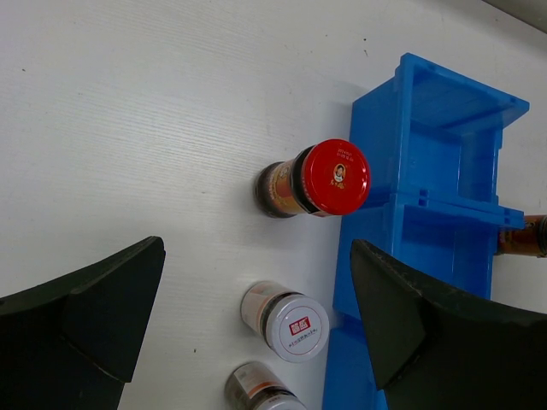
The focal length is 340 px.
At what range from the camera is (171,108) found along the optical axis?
14.61 inches

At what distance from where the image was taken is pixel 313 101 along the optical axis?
437mm

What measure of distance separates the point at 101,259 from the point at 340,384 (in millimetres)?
301

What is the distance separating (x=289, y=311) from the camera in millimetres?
307

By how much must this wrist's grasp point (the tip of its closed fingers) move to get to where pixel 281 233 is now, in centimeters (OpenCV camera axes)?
(2.3, 1.4, 26.2)

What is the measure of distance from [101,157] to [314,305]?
260mm

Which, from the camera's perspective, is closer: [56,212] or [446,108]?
[56,212]

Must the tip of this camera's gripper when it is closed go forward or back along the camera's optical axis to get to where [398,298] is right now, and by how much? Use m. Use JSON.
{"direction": "back", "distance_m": 0.055}

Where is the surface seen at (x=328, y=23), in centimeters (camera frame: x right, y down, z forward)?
(8.4, -25.1, 45.2)

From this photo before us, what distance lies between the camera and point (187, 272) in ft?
1.209

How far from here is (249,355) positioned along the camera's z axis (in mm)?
389

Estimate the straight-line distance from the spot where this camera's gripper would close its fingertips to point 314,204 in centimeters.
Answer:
14.1

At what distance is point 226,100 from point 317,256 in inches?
8.75

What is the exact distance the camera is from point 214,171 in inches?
15.18

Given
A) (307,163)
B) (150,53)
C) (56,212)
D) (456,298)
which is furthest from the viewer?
(150,53)

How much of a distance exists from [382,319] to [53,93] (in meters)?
0.367

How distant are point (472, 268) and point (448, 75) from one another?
27.7 cm

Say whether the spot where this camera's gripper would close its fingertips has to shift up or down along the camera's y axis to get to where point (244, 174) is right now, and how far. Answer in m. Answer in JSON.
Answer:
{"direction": "up", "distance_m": 0.056}

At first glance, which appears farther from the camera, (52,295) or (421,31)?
(421,31)

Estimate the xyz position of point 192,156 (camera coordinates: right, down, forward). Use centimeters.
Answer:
(-8.4, -5.8, 37.7)

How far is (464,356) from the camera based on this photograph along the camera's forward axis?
0.062m

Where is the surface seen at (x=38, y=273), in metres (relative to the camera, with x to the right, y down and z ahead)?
(-0.219, 0.063, 0.317)

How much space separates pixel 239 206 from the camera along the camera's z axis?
39.4cm

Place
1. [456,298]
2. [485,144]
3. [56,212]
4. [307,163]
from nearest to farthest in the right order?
1. [456,298]
2. [307,163]
3. [56,212]
4. [485,144]

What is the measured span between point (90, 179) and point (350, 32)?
388 mm

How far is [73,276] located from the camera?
0.097 m

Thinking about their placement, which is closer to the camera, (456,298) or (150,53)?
(456,298)
